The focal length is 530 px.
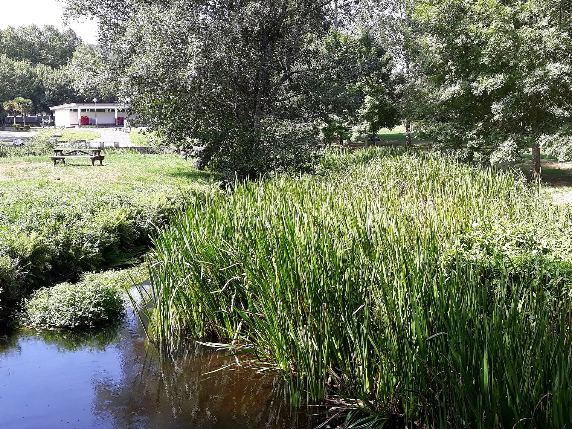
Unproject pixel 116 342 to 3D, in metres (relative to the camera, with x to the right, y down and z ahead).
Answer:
(-2.00, 1.51, 6.30)

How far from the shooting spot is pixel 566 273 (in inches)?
155

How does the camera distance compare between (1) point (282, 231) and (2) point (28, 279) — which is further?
(2) point (28, 279)

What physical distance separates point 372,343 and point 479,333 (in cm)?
94

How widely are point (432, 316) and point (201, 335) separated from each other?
3002mm

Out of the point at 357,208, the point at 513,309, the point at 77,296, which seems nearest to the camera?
the point at 513,309

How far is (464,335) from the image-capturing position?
3062 mm

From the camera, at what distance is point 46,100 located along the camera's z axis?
73.1 metres

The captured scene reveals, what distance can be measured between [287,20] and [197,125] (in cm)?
408

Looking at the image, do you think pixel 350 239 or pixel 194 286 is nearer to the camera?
pixel 350 239

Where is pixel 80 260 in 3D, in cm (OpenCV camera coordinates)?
(-323, 72, 845)

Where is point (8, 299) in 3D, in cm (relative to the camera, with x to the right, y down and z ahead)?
(-364, 112, 708)

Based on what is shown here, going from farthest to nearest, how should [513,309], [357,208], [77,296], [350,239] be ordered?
[77,296] > [357,208] > [350,239] > [513,309]

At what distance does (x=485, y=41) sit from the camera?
14032 mm

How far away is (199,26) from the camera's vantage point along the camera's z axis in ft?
45.2

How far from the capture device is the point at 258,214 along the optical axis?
19.1 ft

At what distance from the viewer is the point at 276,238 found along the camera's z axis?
4943 mm

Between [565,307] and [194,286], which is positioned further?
[194,286]

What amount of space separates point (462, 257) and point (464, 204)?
6.55ft

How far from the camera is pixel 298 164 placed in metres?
14.6

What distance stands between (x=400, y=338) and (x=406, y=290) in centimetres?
34

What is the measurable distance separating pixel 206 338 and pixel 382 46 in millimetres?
21869

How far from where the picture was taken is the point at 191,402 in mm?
4848
